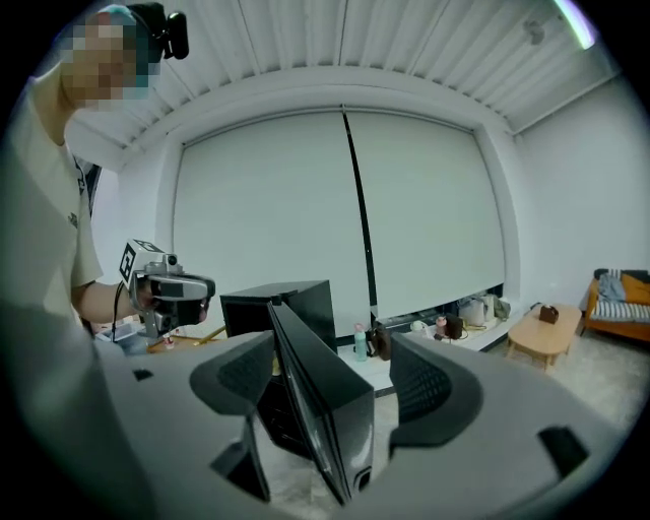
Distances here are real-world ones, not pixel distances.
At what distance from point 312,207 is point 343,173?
399mm

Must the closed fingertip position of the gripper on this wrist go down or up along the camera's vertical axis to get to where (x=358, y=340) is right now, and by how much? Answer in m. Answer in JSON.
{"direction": "down", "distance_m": 0.528}

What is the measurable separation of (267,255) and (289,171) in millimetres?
714

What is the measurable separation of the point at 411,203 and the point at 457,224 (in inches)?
21.60

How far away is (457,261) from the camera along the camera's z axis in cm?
119.6

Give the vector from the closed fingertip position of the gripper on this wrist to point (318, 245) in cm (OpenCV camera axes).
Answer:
(-7.0, -16.2, 105.1)

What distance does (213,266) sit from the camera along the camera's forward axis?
1.110 metres

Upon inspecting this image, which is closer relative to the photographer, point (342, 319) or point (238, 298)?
point (238, 298)

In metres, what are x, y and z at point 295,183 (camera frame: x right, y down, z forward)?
(-0.269, -0.614, 1.142)

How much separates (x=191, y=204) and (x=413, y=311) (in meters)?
2.210

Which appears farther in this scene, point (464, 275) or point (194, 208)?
point (464, 275)

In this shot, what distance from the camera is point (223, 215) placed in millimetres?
1111

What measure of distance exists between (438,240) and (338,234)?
2.935 feet

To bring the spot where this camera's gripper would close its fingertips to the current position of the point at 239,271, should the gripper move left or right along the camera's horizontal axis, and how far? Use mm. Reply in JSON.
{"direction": "left", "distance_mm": 708}

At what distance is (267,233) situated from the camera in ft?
3.720

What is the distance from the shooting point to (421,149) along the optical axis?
1183mm

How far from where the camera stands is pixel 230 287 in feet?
3.671

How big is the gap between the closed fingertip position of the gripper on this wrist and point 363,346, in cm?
109.9

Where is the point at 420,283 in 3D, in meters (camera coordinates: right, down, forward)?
(0.782, 0.206, 1.174)

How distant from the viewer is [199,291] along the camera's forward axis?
171 millimetres

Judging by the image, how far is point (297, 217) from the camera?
1146 millimetres

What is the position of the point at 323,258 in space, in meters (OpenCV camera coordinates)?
(-0.038, -0.008, 1.161)

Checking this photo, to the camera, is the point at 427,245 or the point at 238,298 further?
the point at 427,245

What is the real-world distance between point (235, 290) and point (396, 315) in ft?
4.395

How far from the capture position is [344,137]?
3.798 ft
